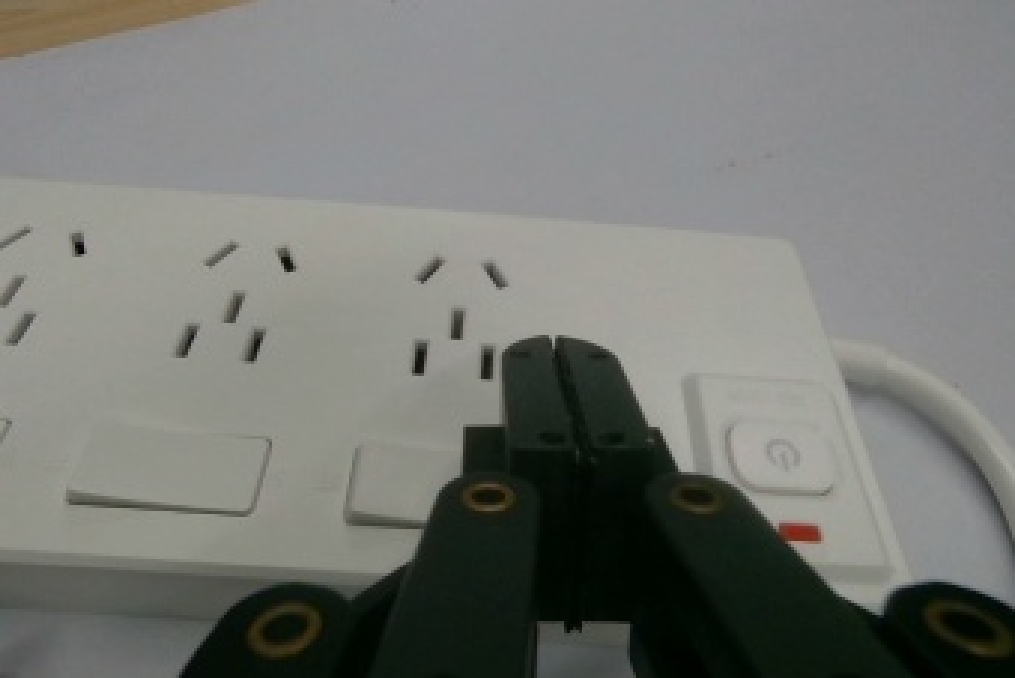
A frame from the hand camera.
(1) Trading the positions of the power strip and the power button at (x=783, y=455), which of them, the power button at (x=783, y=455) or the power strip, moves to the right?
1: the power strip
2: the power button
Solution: 1
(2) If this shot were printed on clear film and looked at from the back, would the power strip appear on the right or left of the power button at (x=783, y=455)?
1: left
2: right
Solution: 2
